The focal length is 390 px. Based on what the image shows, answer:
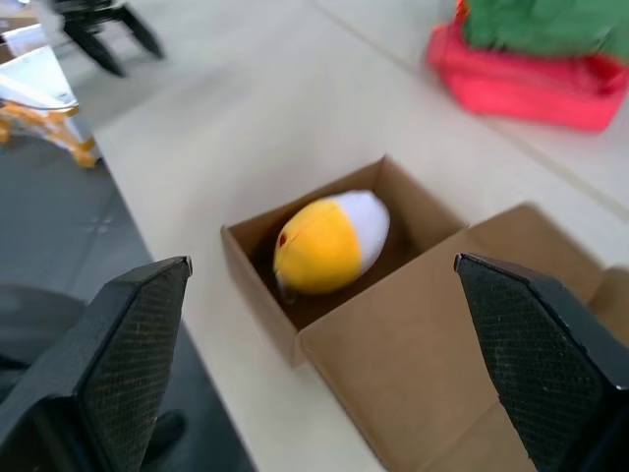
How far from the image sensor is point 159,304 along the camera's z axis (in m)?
0.08

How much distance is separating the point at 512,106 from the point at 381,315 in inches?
14.82

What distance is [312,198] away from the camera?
27.7 centimetres

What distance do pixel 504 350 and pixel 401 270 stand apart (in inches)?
5.45

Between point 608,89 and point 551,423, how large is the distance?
515 millimetres

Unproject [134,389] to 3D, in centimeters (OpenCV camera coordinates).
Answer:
(-3.1, 2.8, 6.8)

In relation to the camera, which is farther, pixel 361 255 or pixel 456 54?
pixel 456 54

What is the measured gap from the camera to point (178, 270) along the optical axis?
3.83 inches

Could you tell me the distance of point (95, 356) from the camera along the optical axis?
0.191 ft

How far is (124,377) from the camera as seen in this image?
6.5 cm

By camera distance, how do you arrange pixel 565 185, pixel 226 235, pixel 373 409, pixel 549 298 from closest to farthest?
pixel 549 298 → pixel 373 409 → pixel 226 235 → pixel 565 185

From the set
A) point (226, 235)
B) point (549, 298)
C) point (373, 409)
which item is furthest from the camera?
point (226, 235)

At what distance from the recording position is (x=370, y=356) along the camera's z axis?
18.6 centimetres

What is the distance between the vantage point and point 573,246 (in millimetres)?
229

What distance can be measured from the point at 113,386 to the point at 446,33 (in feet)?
1.98

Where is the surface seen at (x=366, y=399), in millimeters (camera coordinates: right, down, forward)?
(27, 74, 173)

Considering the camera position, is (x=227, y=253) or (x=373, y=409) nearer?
(x=373, y=409)

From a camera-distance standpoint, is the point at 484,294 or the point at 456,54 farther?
the point at 456,54

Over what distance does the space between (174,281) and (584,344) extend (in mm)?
83

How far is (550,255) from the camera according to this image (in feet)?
0.75

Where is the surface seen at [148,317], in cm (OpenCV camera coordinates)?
(-3.1, 1.6, 7.6)

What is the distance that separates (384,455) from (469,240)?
0.450ft

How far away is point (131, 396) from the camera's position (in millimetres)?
67
